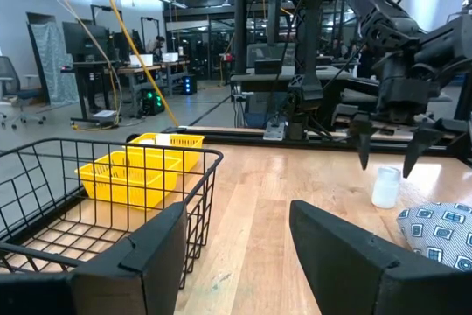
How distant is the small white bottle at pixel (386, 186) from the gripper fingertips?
43.4 centimetres
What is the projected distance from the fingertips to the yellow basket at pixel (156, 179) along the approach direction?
33.2 centimetres
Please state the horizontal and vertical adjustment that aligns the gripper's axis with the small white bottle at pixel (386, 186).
26.7 centimetres to the right, 13.9 centimetres down
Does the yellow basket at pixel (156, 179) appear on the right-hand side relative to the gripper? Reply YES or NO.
NO
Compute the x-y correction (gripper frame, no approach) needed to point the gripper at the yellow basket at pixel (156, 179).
10.4 centimetres to the left, 13.5 centimetres down
